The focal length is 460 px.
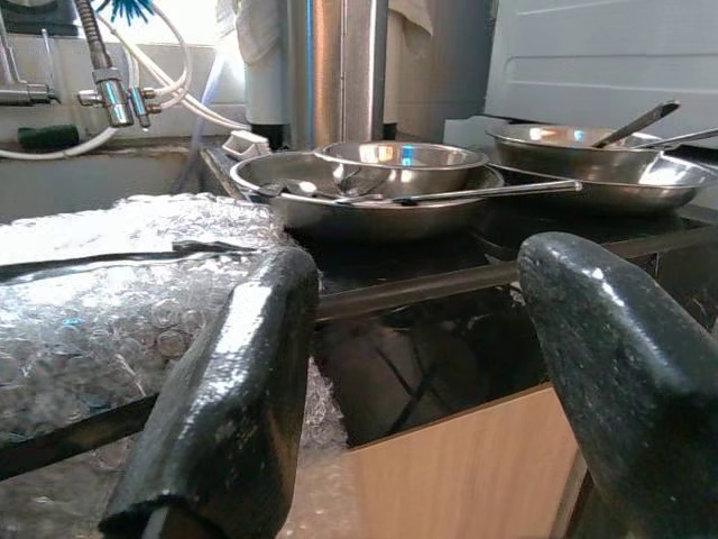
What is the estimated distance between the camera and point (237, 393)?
56 millimetres

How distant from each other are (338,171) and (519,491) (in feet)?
1.054

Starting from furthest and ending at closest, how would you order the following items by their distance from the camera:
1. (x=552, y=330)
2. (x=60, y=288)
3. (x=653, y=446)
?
(x=60, y=288), (x=552, y=330), (x=653, y=446)

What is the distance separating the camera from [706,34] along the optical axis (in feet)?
1.332

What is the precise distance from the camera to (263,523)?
0.198 ft

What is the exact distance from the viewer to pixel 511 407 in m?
0.322

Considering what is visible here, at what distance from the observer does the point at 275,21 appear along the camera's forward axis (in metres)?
0.503

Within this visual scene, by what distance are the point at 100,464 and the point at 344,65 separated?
0.410 metres

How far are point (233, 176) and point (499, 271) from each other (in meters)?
0.168

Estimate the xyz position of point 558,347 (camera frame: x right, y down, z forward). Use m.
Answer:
(0.036, 0.015, 0.080)

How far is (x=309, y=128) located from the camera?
0.472 meters

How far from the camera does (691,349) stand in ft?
0.185

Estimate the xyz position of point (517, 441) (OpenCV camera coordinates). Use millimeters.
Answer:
(128, 143, 355)

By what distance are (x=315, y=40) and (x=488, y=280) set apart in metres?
0.320

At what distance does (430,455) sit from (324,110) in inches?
13.43

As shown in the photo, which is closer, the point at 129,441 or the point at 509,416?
the point at 129,441

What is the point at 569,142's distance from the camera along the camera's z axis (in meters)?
0.423

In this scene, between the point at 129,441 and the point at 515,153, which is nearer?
the point at 129,441

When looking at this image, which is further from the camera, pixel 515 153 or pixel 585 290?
pixel 515 153

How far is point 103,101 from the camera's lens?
41.9 cm

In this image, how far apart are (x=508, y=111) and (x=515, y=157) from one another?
293mm

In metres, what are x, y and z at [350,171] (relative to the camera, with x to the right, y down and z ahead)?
(-0.004, -0.061, 0.301)

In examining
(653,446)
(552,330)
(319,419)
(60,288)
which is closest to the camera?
(653,446)
